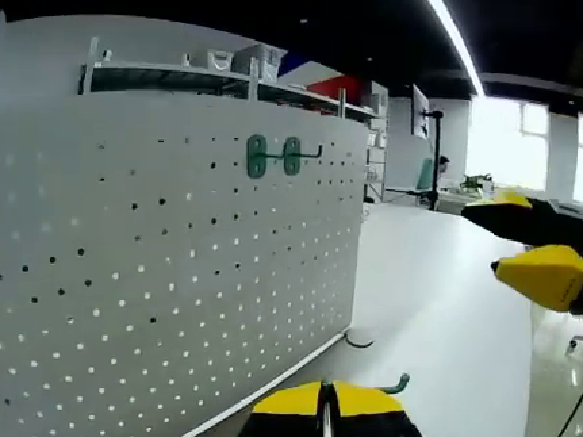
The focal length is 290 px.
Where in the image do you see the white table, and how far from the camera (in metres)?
[442, 303], 0.590 metres

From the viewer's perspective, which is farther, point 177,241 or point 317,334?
point 317,334

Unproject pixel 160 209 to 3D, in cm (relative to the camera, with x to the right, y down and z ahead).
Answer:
(-11.1, -1.0, 22.4)

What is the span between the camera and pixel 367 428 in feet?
0.199

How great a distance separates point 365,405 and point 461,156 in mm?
5810

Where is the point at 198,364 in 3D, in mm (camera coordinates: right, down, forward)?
(-106, 154, 271)

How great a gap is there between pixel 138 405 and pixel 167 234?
18.0 centimetres

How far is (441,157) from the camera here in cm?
470.9

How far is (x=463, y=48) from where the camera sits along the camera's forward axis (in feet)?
8.429

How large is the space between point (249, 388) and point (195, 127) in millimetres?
323

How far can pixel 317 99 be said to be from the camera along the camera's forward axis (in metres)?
3.285

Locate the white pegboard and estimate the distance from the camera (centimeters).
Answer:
(119, 290), 20.4 centimeters

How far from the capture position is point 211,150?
0.250m

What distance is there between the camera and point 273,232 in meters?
0.329

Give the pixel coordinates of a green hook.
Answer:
(395, 386)

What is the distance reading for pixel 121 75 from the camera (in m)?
1.713

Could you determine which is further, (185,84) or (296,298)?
(185,84)

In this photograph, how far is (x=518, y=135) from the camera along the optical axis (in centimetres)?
404.1

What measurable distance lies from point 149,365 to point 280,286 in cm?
18.6

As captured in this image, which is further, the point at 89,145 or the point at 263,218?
the point at 263,218
